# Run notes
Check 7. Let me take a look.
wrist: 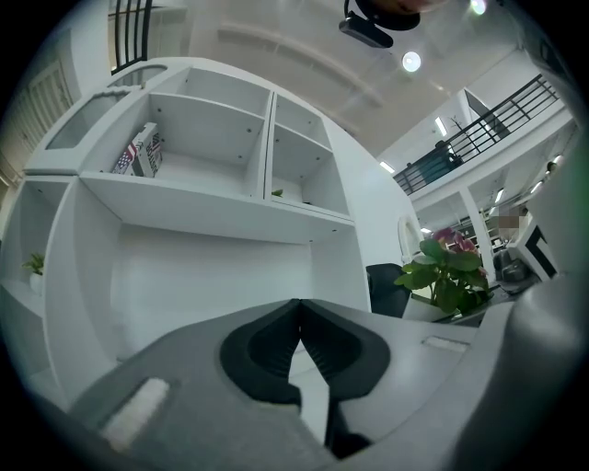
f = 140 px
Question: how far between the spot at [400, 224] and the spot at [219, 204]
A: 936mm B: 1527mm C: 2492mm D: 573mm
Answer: B

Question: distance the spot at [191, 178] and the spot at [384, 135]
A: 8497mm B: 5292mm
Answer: B

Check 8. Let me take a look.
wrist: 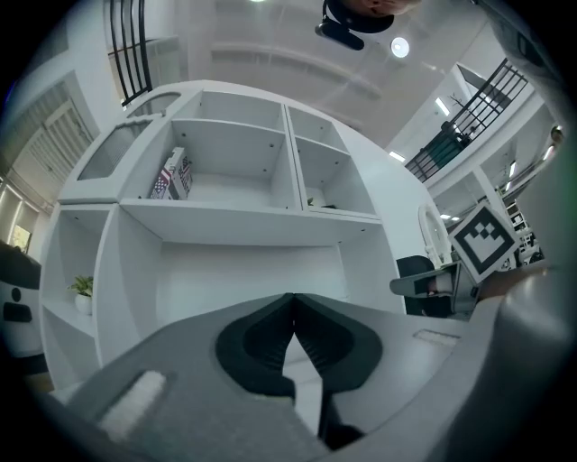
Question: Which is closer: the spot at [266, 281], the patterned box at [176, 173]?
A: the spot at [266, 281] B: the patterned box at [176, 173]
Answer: B

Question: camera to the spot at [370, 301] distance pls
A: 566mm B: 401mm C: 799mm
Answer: B

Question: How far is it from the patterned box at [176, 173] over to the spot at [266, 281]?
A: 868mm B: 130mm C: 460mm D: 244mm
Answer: C

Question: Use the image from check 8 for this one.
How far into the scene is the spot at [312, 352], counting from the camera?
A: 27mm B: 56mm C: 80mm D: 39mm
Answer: C

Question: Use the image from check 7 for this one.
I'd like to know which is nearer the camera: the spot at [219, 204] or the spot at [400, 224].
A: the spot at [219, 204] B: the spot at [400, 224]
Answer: A

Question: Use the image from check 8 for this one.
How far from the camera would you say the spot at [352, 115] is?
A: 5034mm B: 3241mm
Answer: B

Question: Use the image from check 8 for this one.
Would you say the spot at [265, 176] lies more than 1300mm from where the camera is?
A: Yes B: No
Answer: B

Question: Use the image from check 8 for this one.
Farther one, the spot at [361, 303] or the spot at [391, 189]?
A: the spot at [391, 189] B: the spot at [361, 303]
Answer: A

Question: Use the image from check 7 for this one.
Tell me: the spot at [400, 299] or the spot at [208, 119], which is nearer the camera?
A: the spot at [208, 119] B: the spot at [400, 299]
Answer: A

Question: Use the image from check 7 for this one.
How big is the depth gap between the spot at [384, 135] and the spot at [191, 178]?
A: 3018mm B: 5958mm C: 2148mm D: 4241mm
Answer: A

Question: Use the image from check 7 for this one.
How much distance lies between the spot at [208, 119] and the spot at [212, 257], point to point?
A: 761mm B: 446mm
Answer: B

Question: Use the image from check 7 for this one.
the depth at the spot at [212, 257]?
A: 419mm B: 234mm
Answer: A

